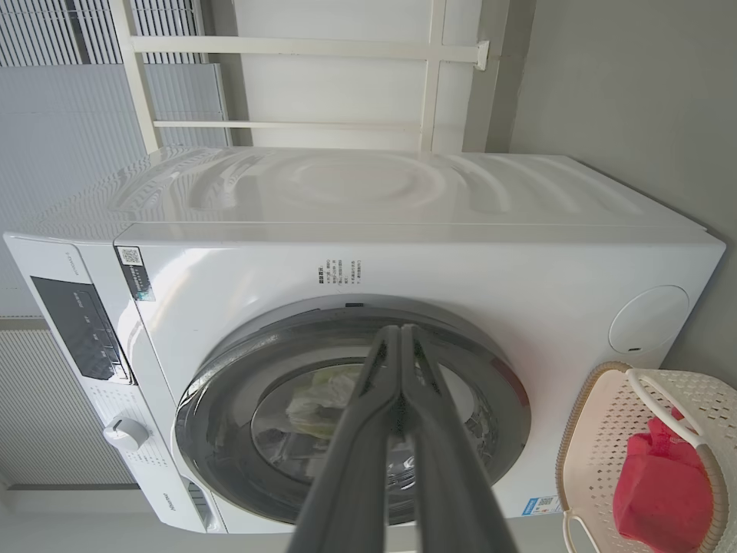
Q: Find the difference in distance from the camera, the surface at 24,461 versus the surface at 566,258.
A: It's 135.4 cm farther away.
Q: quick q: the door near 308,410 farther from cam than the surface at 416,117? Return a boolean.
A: False
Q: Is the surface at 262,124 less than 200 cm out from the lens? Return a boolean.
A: True
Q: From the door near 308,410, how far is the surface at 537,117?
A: Just about 76.0 cm.
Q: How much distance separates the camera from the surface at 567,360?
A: About 44.8 cm.
